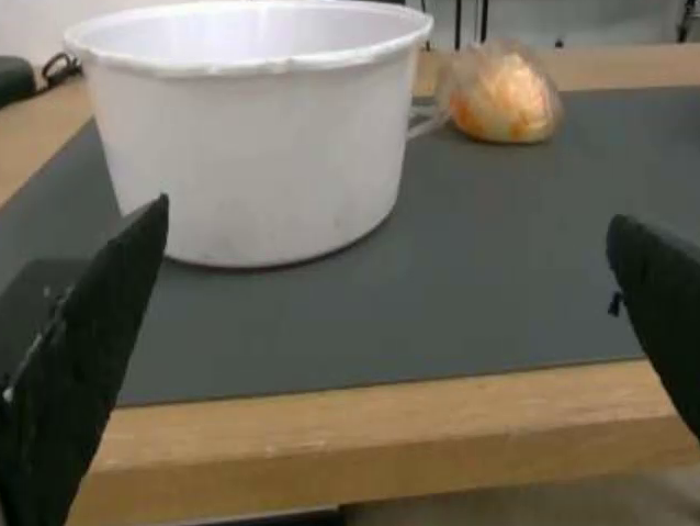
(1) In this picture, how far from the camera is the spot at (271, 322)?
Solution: Close to 0.272 metres.
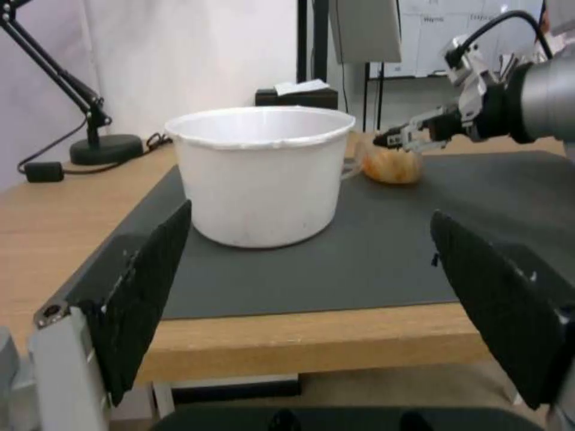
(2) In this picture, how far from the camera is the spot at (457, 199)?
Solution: Close to 0.408 metres.
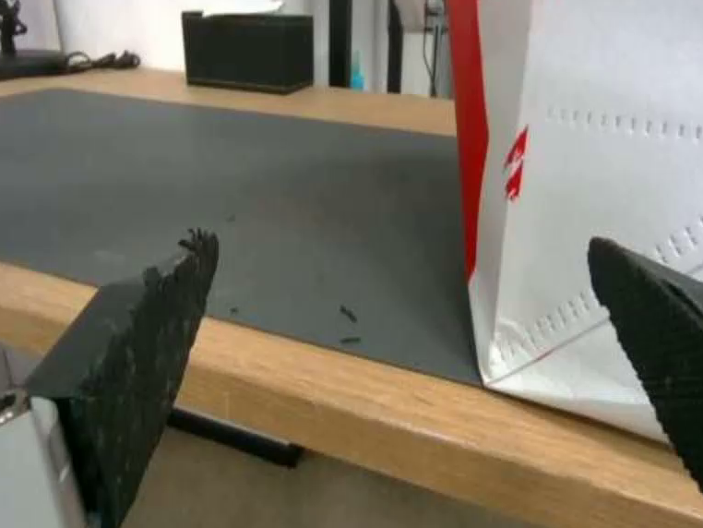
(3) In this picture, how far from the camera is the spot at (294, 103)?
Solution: Close to 0.729 metres.
